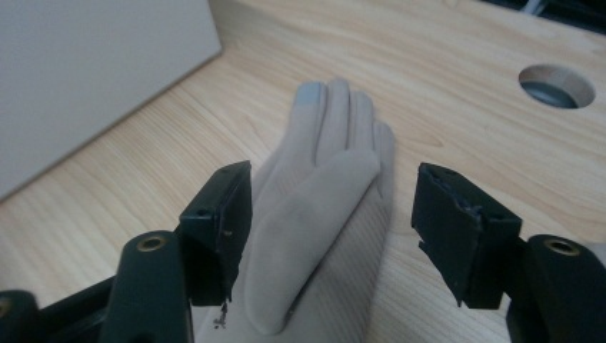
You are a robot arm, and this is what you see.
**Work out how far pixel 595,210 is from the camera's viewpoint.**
Close to 174 millimetres.

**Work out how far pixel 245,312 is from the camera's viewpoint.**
Close to 149 millimetres.

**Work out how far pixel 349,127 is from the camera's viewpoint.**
Close to 207 millimetres.

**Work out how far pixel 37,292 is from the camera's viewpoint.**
Close to 164 millimetres.

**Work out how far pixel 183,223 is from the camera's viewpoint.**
Close to 70 millimetres.

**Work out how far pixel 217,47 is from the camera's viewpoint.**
Close to 266 millimetres.

